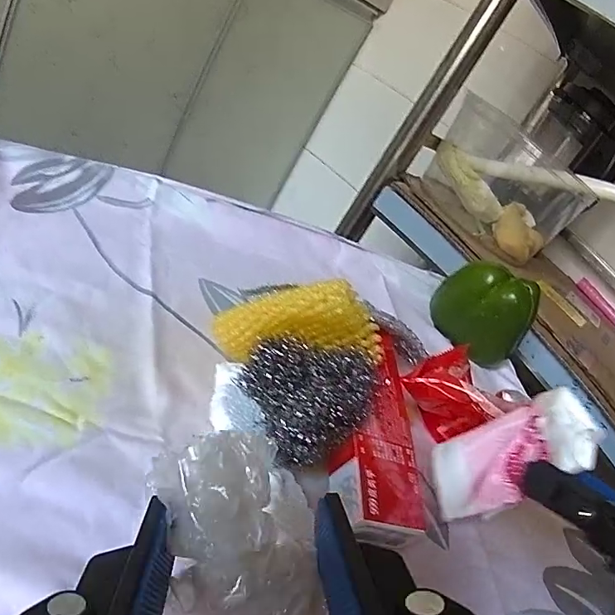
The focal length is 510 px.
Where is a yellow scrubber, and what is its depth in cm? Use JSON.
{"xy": [326, 316], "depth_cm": 23.4}
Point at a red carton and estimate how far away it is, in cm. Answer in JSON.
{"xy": [373, 469], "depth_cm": 23.9}
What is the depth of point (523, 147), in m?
0.518
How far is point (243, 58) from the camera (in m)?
0.851
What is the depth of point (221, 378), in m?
0.257
